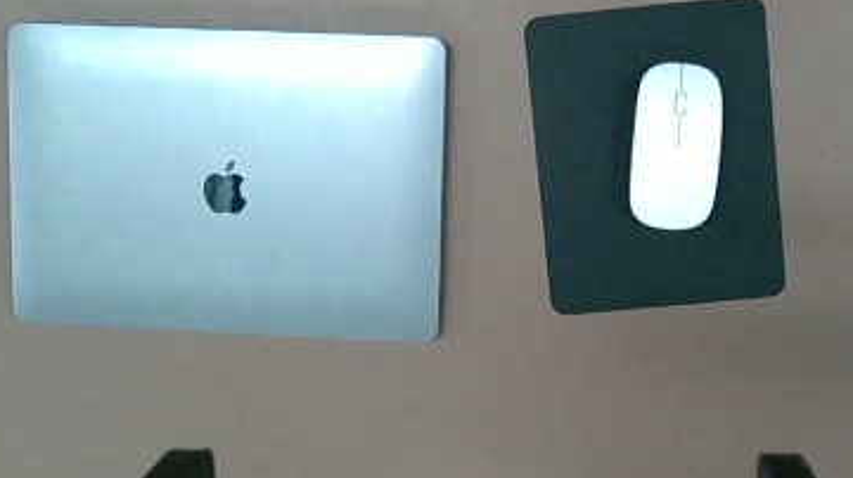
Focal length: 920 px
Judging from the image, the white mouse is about 11.1 cm long.
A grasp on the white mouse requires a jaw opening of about 5.6 cm.
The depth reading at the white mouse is 60.4 cm.
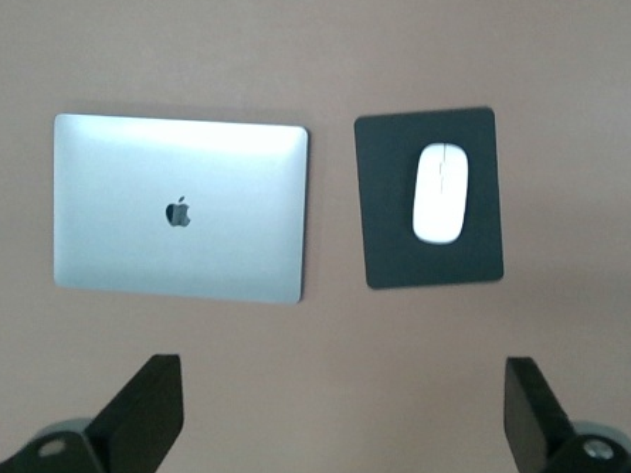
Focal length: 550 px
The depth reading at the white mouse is 62.2 cm.
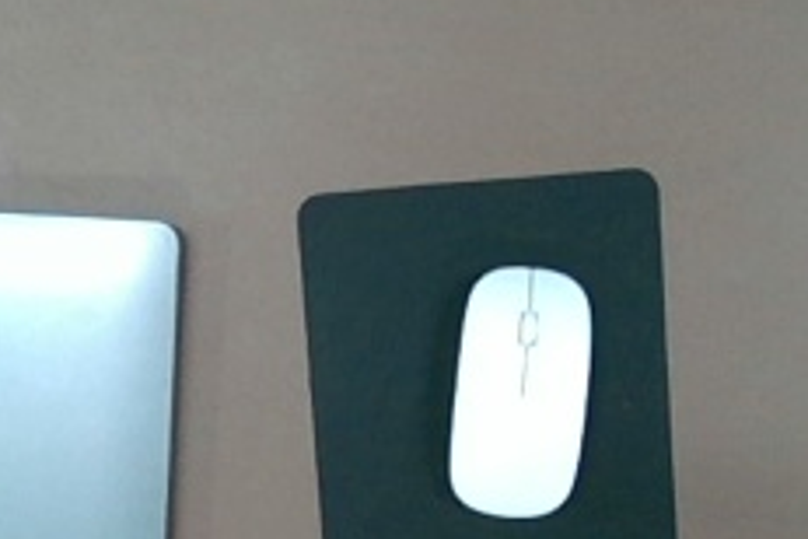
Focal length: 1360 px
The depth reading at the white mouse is 59.6 cm.
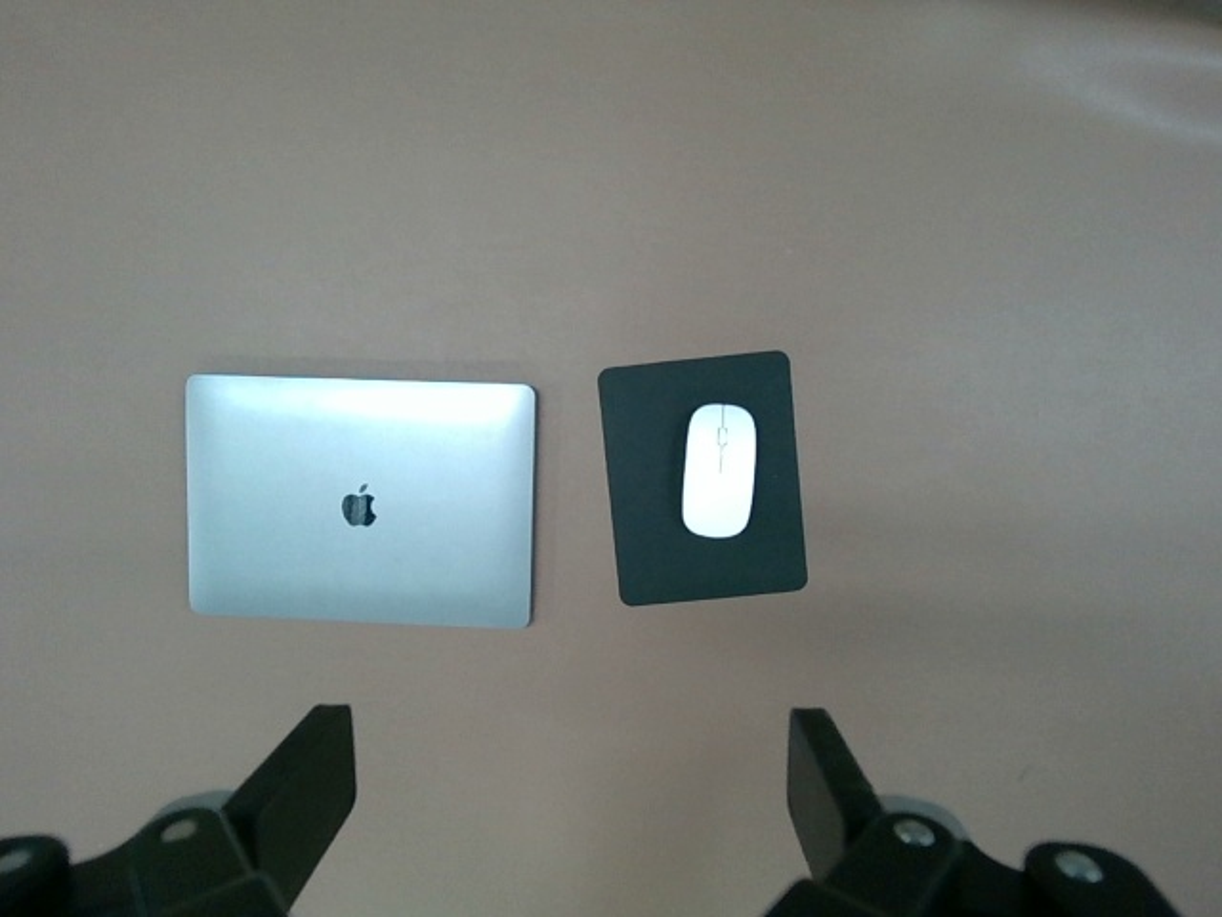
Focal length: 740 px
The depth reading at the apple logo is 64.0 cm.
